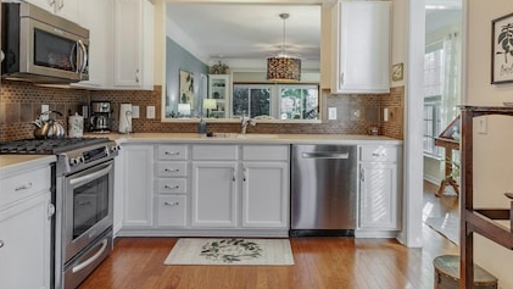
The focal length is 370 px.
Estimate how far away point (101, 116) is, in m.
3.850
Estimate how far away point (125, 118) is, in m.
3.801
